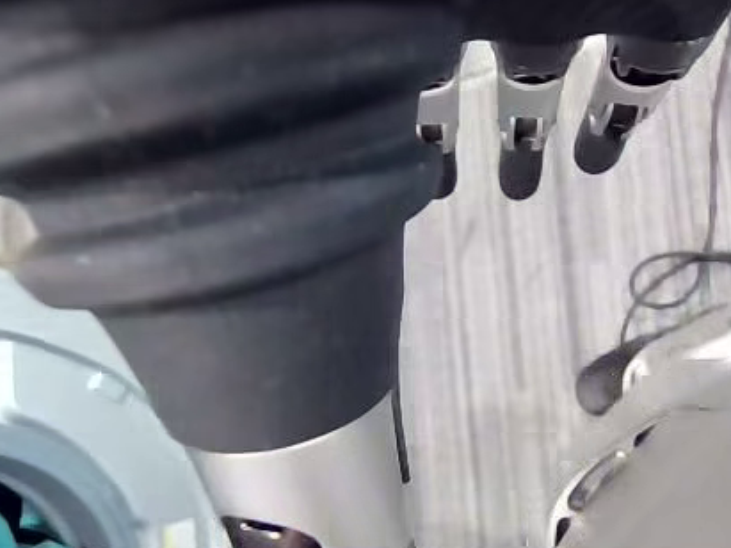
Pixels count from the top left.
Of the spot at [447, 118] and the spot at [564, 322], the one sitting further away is the spot at [564, 322].
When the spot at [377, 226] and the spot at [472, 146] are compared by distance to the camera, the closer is the spot at [377, 226].
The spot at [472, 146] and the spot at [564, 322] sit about 25.6 cm from each other.
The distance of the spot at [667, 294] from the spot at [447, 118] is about 50.3 cm.
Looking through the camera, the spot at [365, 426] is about 6.7 cm away.
